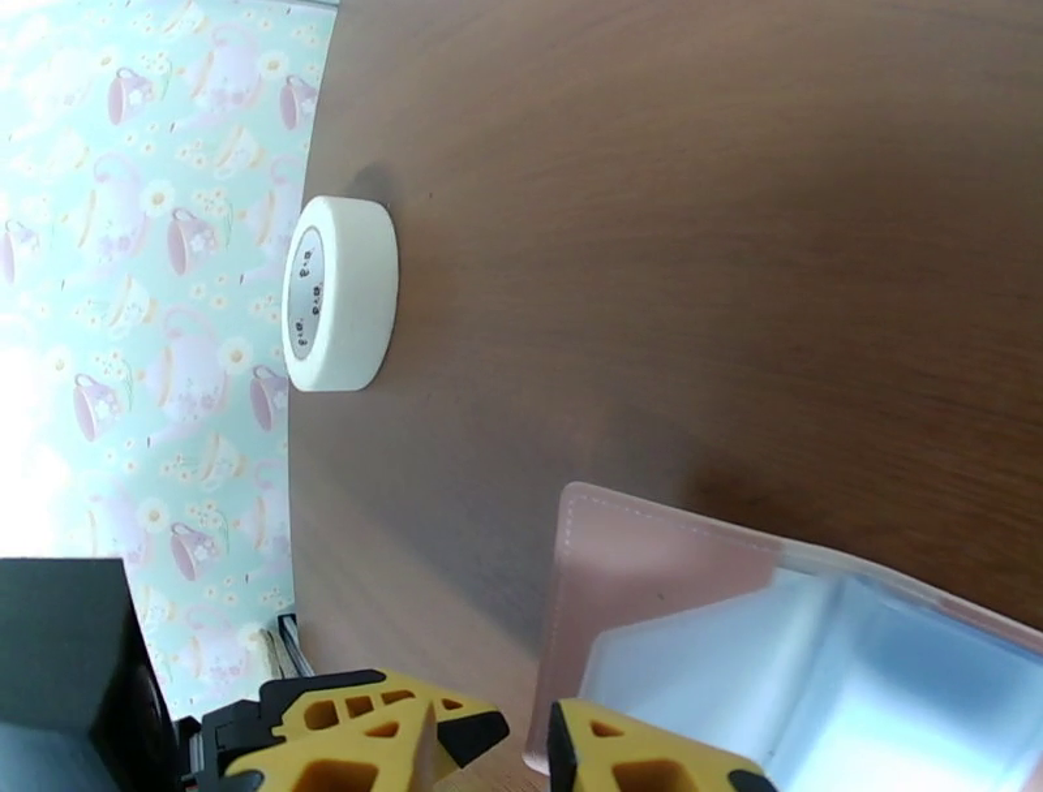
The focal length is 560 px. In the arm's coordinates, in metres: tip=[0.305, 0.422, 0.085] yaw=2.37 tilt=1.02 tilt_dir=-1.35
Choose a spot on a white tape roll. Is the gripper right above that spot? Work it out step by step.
White tape roll: at (342, 265)
Going straight down, the gripper lands at: (527, 704)
Error right in the image ~ -0.185 m
Error up in the image ~ 0.134 m
Image right, in the arm's axes = (cos(yaw), sin(yaw)) = (cos(2.37), sin(2.37)) = (-0.717, 0.697)
Image up, in the arm's axes = (-sin(yaw), cos(yaw)) = (-0.697, -0.717)
Move = error right * image right + error up * image up = -0.185 * (-0.717, 0.697) + 0.134 * (-0.697, -0.717) = (0.039, -0.225) m
Goal = tip + move = (0.305, 0.422) + (0.039, -0.225) = (0.344, 0.197) m
Length of the move = sqrt(0.039**2 + (-0.225)**2) = 0.228 m
Lined up (within 0.02 m)? 0.228 >= 0.02, so no
